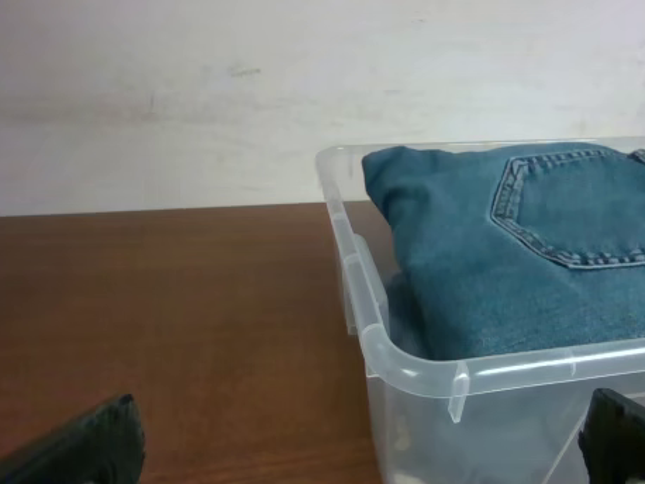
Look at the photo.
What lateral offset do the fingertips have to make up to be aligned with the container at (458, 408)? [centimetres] Around 3.6 centimetres to the right.
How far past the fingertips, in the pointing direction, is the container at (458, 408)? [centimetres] About 6.1 centimetres.
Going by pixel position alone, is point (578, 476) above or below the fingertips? Point (578, 476) appears below the fingertips in the picture.
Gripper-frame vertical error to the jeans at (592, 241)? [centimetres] You'd move 4.7 centimetres down.
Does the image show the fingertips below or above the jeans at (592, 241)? The fingertips appear below the jeans at (592, 241) in the image.
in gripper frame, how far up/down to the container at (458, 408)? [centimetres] Move 5.8 centimetres down.
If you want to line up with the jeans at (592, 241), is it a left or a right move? Looks like right.
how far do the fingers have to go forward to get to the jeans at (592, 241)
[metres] Roughly 0.194 metres ahead of the tips.
